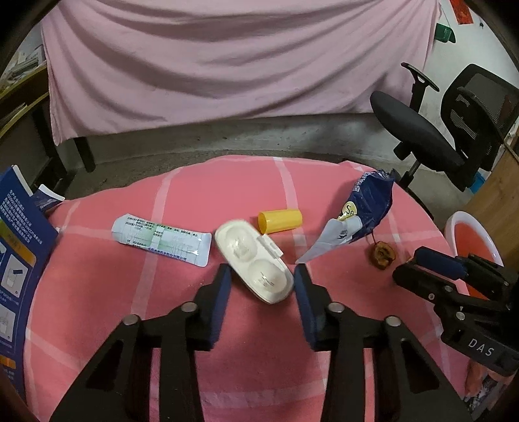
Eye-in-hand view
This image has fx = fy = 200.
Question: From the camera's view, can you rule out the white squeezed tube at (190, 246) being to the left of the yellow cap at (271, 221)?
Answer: No.

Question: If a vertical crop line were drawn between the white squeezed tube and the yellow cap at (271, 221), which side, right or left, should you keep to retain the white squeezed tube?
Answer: Left.

